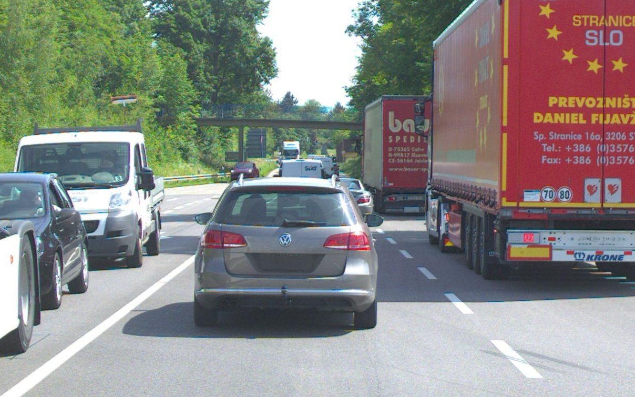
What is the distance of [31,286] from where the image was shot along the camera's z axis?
552 inches

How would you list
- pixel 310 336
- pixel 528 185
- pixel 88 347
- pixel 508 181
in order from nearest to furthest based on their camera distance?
pixel 88 347
pixel 310 336
pixel 528 185
pixel 508 181

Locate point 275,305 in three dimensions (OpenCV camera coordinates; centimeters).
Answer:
(-38, 96, 1618)

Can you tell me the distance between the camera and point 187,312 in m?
19.4

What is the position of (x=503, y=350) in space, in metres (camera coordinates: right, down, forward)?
(1.61, 1.31, 15.58)

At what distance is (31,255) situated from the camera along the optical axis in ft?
46.3

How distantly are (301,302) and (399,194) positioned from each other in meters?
42.6

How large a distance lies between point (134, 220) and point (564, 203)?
26.1 feet

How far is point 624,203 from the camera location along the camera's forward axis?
21.8 metres

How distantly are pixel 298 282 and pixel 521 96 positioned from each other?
619 cm

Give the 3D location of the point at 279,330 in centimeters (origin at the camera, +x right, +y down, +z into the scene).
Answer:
(-37, 126, 1738)

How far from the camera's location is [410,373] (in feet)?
45.2

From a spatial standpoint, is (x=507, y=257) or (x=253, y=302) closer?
(x=253, y=302)

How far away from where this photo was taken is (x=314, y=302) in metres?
16.0

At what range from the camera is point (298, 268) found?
1620 centimetres

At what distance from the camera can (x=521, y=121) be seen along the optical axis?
70.4 ft

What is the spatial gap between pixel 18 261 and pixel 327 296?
11.6 ft

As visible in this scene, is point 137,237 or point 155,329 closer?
point 155,329

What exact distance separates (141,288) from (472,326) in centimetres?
606

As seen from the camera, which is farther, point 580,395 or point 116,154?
point 116,154

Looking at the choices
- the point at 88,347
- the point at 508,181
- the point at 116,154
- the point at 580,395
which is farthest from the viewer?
the point at 116,154

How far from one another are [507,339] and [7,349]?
4762 millimetres

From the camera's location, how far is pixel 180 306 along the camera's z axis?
66.2ft
